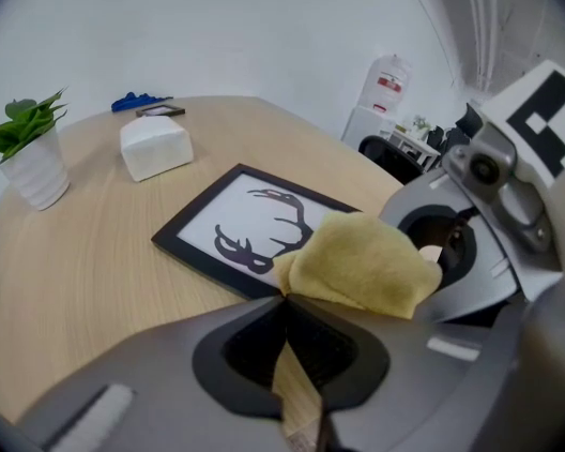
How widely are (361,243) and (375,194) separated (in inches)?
9.29

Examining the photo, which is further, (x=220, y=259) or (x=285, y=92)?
(x=285, y=92)

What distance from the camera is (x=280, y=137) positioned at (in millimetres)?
345

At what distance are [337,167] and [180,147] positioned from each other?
10.80 inches

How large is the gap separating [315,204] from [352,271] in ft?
0.434

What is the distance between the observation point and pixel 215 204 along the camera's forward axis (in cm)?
16.2

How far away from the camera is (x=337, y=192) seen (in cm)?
23.8

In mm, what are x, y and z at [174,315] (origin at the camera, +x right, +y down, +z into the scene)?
(-77, 65, 96)

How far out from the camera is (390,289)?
6.5 cm

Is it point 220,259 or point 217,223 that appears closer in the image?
point 220,259

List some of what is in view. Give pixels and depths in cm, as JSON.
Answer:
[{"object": "cloth", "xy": [364, 264], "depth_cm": 7.2}]

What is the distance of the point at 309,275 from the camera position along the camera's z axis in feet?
0.269

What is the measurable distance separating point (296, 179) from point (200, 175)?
5.50 inches

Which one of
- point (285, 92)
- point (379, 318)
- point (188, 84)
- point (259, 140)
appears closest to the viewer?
point (379, 318)

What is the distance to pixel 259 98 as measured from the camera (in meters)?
0.710

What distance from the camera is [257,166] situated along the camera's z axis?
241 millimetres

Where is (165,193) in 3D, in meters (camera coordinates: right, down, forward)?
(-0.142, -0.039, 0.168)

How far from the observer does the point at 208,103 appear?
49.4 centimetres
